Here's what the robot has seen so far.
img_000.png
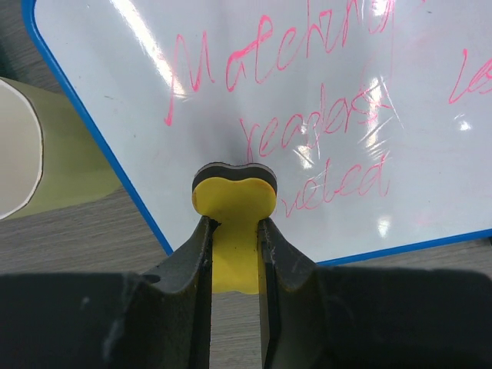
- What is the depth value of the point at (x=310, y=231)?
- 20.0 centimetres.
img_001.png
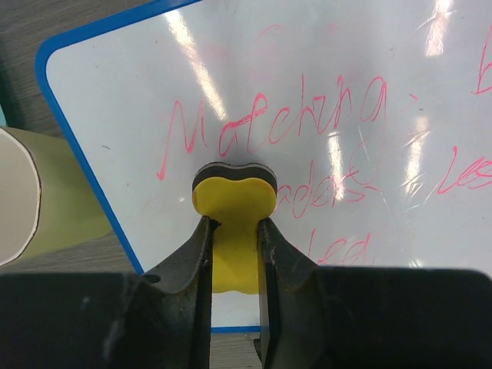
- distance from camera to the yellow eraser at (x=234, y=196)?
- 13.2 centimetres.
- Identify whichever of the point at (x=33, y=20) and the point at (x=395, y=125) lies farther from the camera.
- The point at (x=33, y=20).
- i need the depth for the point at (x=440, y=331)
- 3.1 centimetres.
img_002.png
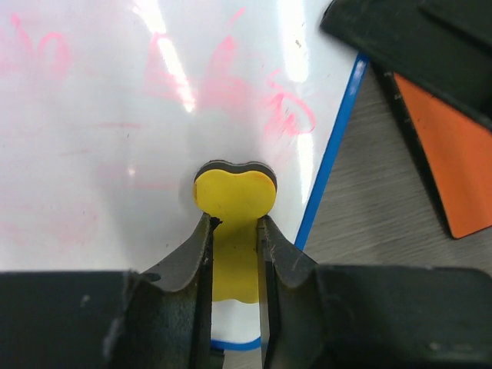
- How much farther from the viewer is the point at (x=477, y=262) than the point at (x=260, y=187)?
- 12.0 centimetres.
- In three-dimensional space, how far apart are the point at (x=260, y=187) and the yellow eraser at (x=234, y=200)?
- 1.3 centimetres.
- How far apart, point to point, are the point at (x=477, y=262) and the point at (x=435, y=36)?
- 21.9 centimetres.
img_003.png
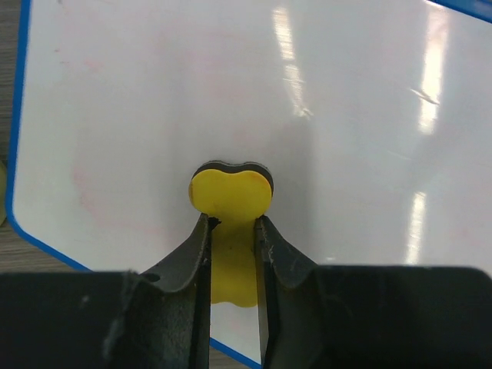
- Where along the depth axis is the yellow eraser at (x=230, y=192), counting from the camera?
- 13.4 centimetres.
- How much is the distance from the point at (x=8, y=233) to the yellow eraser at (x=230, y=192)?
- 20.4 centimetres.
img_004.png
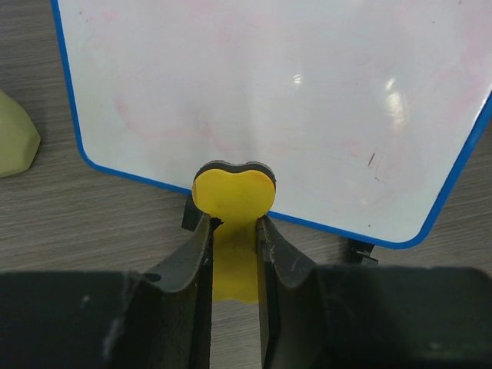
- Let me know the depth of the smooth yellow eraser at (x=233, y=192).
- 13.7 centimetres.
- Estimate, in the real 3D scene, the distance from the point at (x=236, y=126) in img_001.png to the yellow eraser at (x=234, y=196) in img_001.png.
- 4.0 centimetres.
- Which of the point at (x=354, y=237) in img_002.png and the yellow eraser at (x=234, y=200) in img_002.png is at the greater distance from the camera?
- The point at (x=354, y=237) in img_002.png.
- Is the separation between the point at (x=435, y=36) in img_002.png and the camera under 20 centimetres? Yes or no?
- Yes.
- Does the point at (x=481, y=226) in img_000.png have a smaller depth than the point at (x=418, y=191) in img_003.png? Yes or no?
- No.
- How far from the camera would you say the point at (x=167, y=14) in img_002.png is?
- 13.7 centimetres.
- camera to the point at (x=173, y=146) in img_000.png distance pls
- 17.8 centimetres.
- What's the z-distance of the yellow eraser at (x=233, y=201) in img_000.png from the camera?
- 13.3 centimetres.
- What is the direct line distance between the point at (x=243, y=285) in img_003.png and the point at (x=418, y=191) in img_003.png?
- 10.1 centimetres.
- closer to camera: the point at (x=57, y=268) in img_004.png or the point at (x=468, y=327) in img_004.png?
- The point at (x=468, y=327) in img_004.png.
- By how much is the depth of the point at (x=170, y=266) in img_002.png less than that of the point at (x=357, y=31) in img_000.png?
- 5.3 centimetres.
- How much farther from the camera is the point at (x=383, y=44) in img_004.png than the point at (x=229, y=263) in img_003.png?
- 3.9 centimetres.
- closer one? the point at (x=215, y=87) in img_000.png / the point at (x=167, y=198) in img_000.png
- The point at (x=215, y=87) in img_000.png.
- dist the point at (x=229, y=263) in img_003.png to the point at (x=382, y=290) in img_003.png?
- 11.5 centimetres.
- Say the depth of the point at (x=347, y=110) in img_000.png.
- 15.9 centimetres.
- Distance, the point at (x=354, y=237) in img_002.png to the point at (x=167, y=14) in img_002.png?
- 20.2 centimetres.
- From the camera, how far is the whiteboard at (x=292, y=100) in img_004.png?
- 21.1 centimetres.
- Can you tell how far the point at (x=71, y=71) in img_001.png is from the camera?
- 14.4 centimetres.
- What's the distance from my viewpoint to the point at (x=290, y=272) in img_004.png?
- 8.2 centimetres.
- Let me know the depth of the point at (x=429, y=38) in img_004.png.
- 17.3 centimetres.
